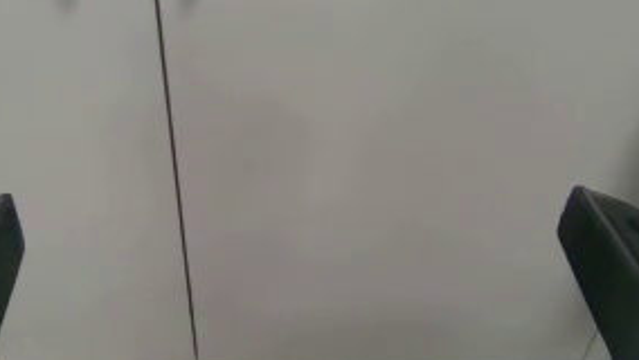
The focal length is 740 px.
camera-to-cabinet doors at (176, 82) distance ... 51.6 centimeters
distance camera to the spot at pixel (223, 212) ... 59.4 centimeters
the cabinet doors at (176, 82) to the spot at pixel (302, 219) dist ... 15.9 centimeters
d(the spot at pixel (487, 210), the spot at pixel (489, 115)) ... 9.3 centimeters
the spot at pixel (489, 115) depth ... 55.9 centimeters
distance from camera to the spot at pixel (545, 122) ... 56.9 centimeters
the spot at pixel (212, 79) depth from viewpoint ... 51.8 centimeters
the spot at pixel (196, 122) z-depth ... 53.8 centimeters
